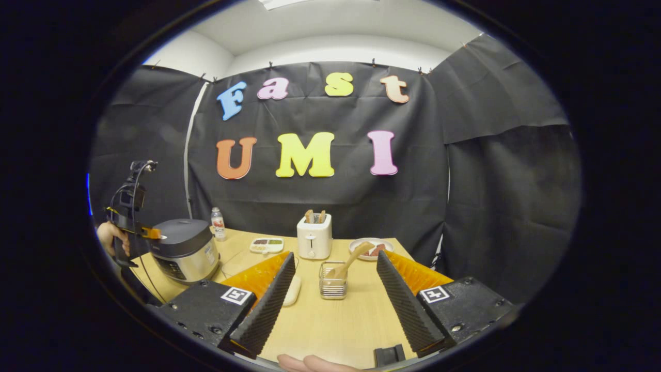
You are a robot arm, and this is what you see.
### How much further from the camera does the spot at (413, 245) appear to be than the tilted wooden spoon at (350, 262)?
0.553 m

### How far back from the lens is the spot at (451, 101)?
0.735 m

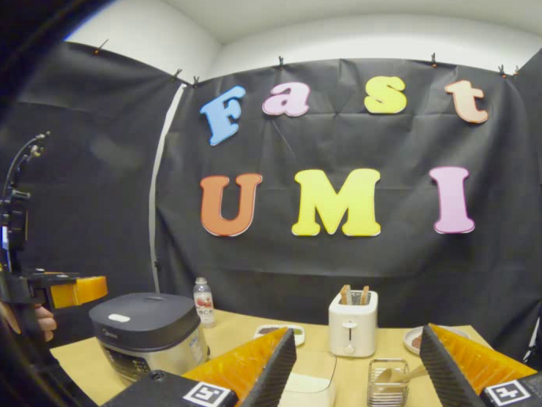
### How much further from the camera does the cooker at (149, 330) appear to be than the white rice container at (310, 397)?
0.047 m

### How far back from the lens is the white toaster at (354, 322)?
0.520 m

